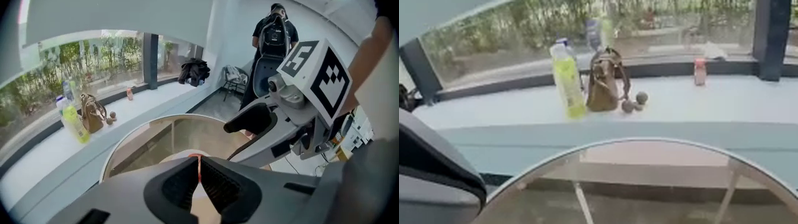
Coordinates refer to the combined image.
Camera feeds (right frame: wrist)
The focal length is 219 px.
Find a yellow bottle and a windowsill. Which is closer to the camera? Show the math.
Yellow bottle: at (568, 83), depth ≈ 66.8 cm
Windowsill: at (743, 112), depth ≈ 55.4 cm
Depths: 55.4 < 66.8
Answer: windowsill
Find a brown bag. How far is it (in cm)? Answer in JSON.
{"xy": [609, 83], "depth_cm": 64.5}
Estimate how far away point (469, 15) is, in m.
0.99
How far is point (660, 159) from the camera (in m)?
0.43
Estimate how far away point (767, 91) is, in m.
0.60
